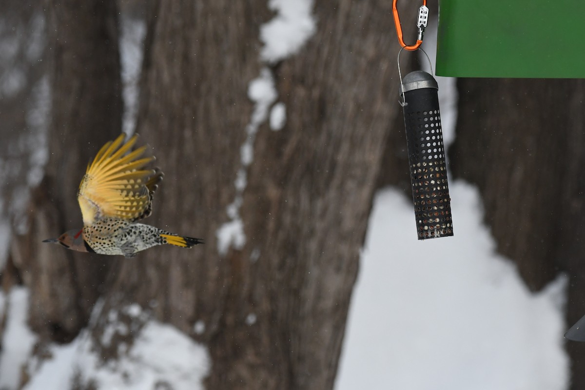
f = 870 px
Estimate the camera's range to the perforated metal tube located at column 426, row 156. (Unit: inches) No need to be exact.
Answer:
approx. 59 in
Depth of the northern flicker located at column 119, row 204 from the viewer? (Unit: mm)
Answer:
approx. 1662 mm
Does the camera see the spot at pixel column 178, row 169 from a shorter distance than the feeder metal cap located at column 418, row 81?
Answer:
no
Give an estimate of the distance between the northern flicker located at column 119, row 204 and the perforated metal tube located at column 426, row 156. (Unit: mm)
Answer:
approx. 587 mm
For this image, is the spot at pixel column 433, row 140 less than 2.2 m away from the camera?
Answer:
yes
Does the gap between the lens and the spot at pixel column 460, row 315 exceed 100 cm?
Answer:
yes
